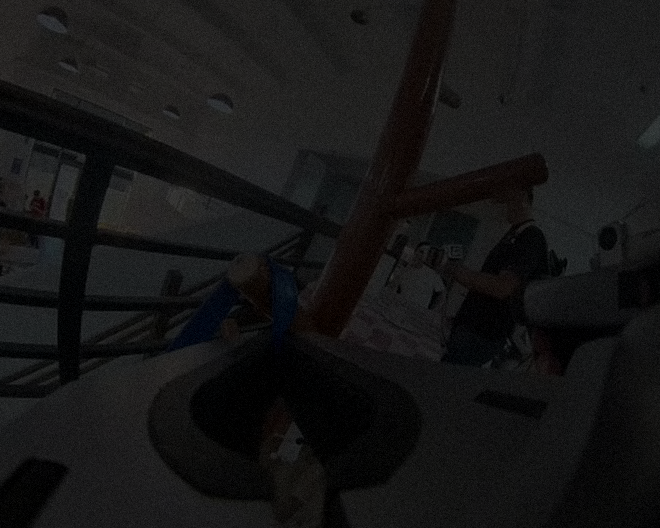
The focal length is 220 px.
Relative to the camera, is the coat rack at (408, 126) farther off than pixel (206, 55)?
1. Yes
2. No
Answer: 2. No
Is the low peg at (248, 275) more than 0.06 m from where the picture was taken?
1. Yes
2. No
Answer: 1. Yes
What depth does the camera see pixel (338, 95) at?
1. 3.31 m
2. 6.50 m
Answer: 1. 3.31 m
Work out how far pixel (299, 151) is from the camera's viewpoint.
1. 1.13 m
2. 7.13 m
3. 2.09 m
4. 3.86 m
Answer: 4. 3.86 m
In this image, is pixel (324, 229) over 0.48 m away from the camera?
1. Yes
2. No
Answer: 1. Yes
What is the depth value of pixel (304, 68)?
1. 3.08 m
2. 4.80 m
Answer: 1. 3.08 m
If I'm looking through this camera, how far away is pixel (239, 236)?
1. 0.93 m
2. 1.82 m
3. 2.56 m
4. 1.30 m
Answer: 3. 2.56 m
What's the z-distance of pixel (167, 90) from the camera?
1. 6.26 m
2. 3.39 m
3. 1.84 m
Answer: 2. 3.39 m
